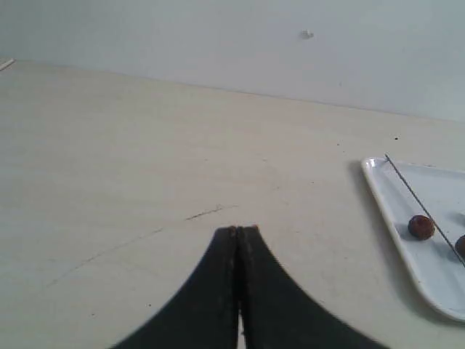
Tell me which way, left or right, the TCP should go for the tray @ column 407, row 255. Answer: right
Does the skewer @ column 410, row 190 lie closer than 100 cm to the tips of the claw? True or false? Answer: true
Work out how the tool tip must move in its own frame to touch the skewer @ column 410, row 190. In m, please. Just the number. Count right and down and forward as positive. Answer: 0.238, 0.137, 0.336
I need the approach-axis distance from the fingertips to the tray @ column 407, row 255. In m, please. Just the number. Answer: 0.209
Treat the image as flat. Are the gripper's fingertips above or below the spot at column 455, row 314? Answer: above
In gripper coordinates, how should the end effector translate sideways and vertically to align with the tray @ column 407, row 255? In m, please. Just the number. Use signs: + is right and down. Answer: 0.177, 0.150
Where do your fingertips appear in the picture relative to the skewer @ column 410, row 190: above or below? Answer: below
